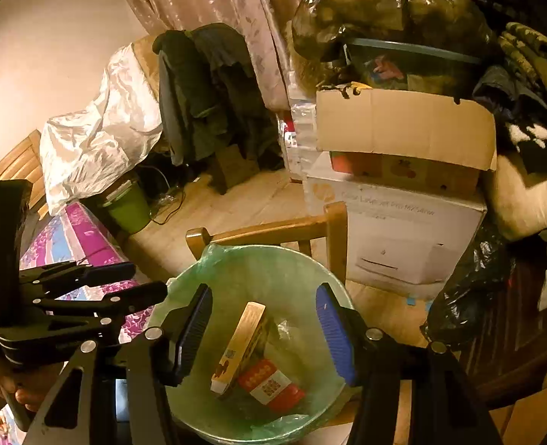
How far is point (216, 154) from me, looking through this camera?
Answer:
The depth is 1325 millimetres.
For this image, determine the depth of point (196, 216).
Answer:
That's 1354 millimetres.
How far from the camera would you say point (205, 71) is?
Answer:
899 millimetres from the camera.
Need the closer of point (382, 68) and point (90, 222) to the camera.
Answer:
Point (382, 68) is closer to the camera.
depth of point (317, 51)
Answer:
It's 395 millimetres away.
